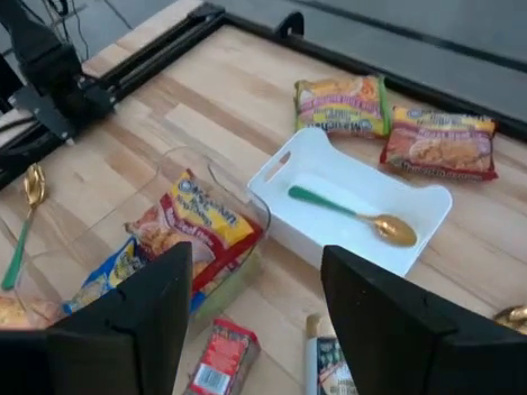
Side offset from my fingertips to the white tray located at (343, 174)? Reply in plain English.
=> From here, 146 millimetres to the right.
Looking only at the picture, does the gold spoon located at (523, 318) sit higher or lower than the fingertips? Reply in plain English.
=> The gold spoon located at (523, 318) is lower in the picture.
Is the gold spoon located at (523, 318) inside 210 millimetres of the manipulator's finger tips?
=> Nope.
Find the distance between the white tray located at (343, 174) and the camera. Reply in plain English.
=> It's roughly 486 millimetres from the lens.
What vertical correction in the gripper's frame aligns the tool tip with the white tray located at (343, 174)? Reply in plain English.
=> Move 87 millimetres down.
